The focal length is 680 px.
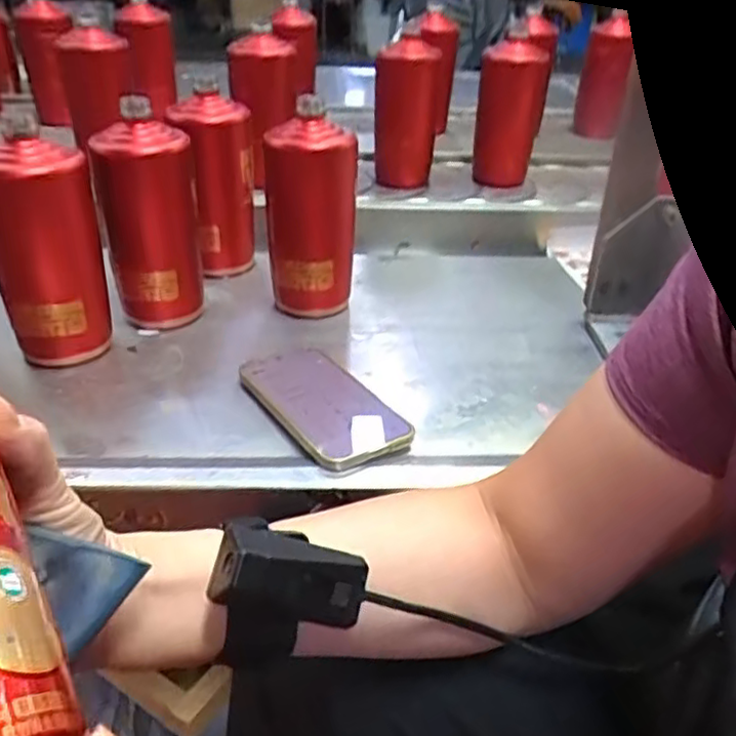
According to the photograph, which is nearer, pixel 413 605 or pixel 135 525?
pixel 413 605

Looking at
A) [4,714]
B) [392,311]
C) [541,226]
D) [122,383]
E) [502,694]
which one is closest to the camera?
[4,714]

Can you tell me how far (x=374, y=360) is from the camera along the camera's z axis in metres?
0.609

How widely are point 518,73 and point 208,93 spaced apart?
420 mm

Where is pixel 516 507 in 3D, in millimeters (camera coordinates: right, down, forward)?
(81, 77, 373)

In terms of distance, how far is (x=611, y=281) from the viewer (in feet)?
2.102

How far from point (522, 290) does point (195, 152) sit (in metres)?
0.373

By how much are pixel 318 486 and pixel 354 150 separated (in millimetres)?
325

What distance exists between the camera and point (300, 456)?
478 mm

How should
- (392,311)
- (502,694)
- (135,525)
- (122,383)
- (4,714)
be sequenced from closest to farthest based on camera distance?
(4,714) → (502,694) → (135,525) → (122,383) → (392,311)

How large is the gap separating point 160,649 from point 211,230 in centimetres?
48.3

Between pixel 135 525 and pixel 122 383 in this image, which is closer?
pixel 135 525

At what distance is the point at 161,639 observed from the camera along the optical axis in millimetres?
305

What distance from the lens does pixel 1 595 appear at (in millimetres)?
187

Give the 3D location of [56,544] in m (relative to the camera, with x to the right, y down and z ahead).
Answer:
(-0.122, 0.069, 0.266)

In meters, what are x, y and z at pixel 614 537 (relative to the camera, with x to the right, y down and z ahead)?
(0.124, 0.085, 0.341)

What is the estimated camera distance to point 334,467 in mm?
459

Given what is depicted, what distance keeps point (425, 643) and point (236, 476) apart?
0.170m

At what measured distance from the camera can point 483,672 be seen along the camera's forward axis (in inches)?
14.93

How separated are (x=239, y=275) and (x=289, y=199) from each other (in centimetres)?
16.1

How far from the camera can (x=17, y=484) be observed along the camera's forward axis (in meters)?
0.254

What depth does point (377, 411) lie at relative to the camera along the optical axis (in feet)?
1.682

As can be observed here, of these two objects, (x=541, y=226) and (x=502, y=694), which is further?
(x=541, y=226)
